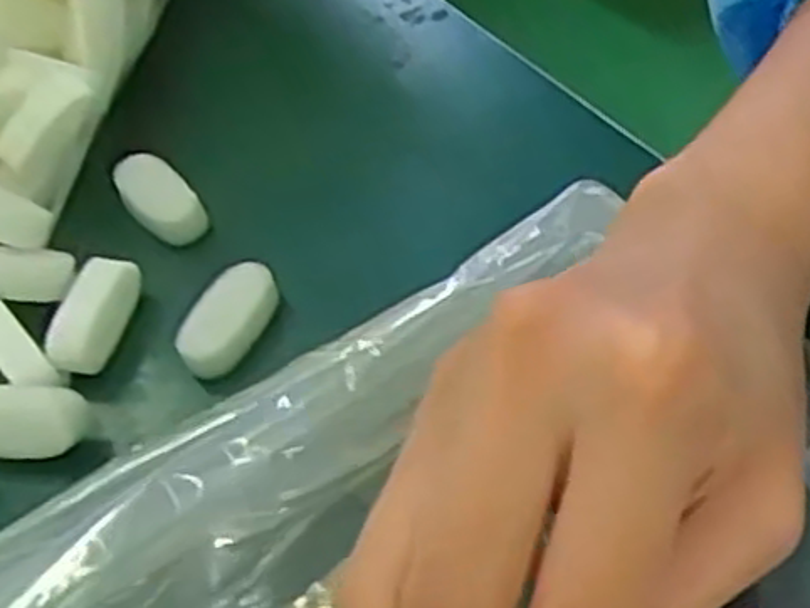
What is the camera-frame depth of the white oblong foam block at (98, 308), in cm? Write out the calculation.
Edge pixels: (120, 260), (64, 371)
Physical size parallel to the image plane ≈ 3.4 cm
Size in pixels = √((120 − 64)² + (371 − 260)²) = 124 px
Focal length ≈ 1100 px
Depth = focal length × physical size / size in pixels = 1100 × 3.4 / 124 = 30.2 cm
